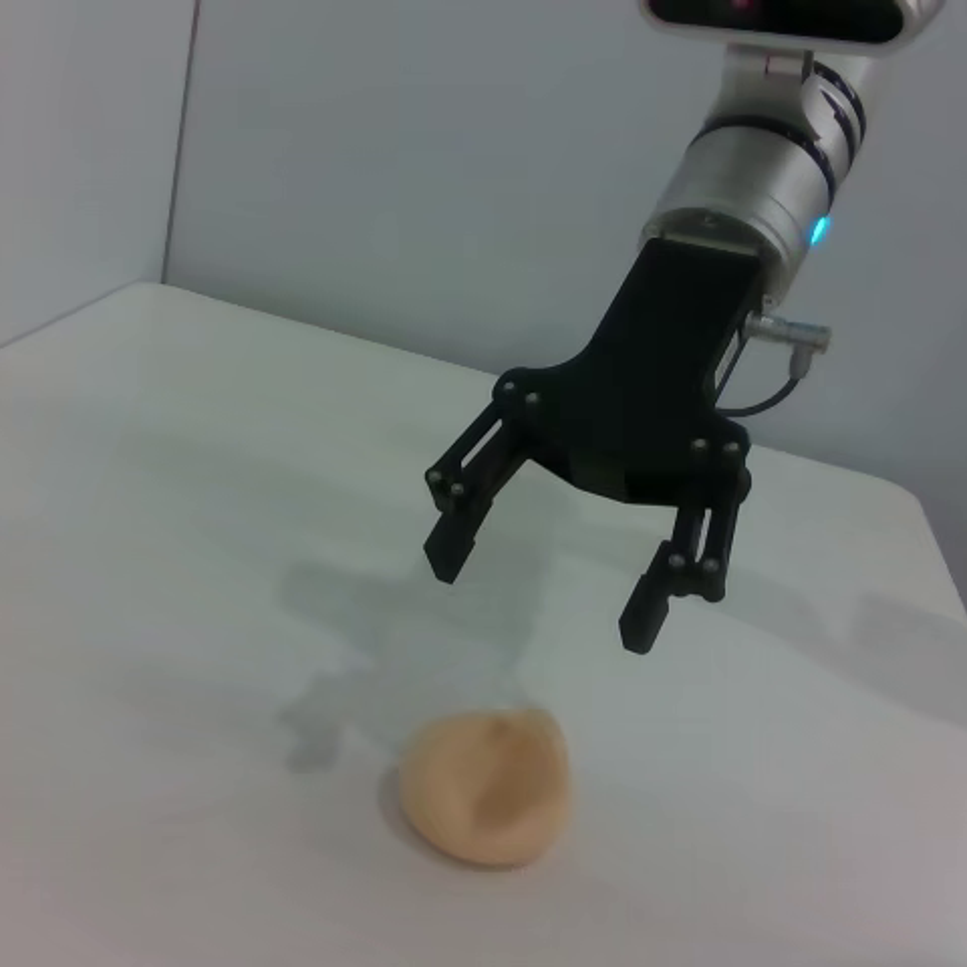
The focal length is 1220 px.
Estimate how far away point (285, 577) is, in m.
0.567
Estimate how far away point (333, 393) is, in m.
0.790
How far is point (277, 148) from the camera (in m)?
0.869
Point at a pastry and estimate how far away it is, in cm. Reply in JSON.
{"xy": [488, 786], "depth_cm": 43.3}
